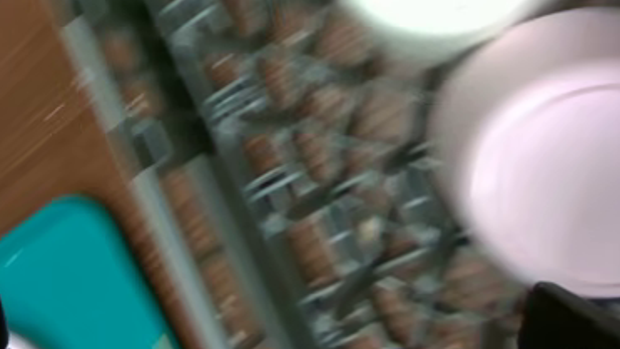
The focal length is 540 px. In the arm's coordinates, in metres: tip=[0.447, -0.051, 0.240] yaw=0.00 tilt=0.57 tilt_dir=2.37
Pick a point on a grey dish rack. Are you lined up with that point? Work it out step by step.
Grey dish rack: pixel (259, 112)
Where the gripper would land: (435, 157)
Gap right in the image ~ -0.112 m
Gap up in the image ~ 0.023 m
Image right, in the arm's axes = (cos(yaw), sin(yaw)) = (cos(0.00), sin(0.00)) = (1.000, 0.000)
Image up, in the arm's axes = (-sin(yaw), cos(yaw)) = (0.000, 1.000)
Move = gap right * image right + gap up * image up = -0.112 * (1.000, 0.000) + 0.023 * (0.000, 1.000) = (-0.112, 0.023) m
Goal = tip + move = (0.447, -0.051) + (-0.112, 0.023) = (0.335, -0.028) m
Distance to move = sqrt((-0.112)**2 + 0.023**2) = 0.114 m
Lined up (within 0.02 m)? 0.114 >= 0.02, so no
